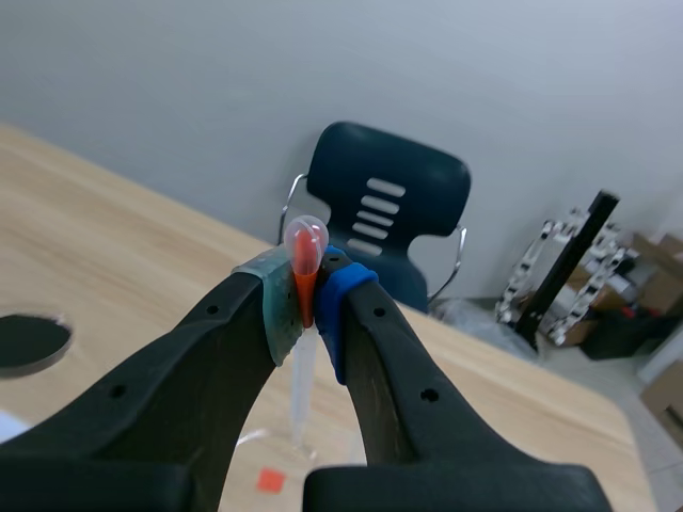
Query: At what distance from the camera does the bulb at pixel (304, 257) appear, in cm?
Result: 10.6cm
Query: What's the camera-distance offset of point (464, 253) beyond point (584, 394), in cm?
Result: 113.2cm
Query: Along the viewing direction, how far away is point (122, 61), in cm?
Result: 100.2cm
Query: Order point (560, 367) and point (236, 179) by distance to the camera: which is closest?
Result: Point (236, 179)
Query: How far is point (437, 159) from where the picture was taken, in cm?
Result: 113.2cm
